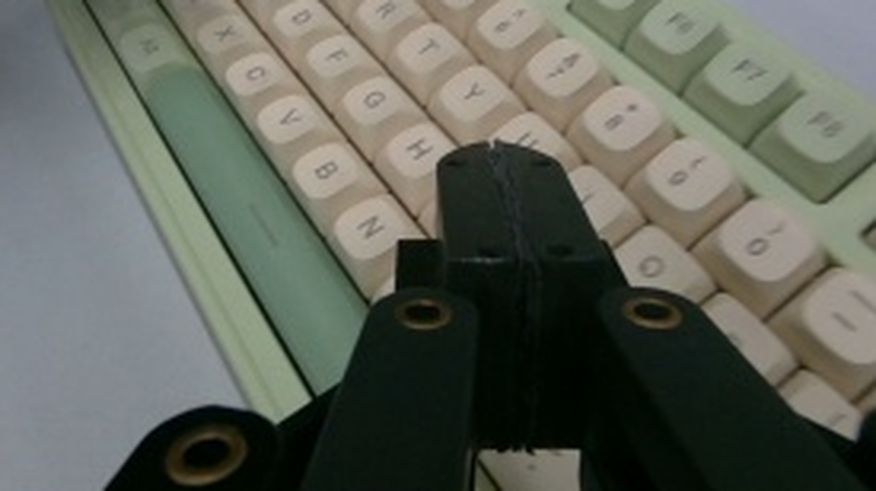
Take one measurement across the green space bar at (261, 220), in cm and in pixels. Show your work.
Actual size ≈ 1.7 cm
Edges: (225, 242), (294, 201)
Size in the image = √((294 - 225)² + (242 - 201)²) = 80 px
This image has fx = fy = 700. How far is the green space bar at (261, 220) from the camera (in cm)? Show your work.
Distance = focal length · actual size / size in the image = 700 · 1.7 / 80 = 14.9 cm
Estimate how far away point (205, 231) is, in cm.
15.6
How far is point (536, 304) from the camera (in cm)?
7.2
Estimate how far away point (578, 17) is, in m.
0.173
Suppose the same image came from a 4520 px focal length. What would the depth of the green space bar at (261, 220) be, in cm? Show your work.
Distance = focal length · actual size / size in the image = 4520 · 1.7 / 80 = 96.0 cm
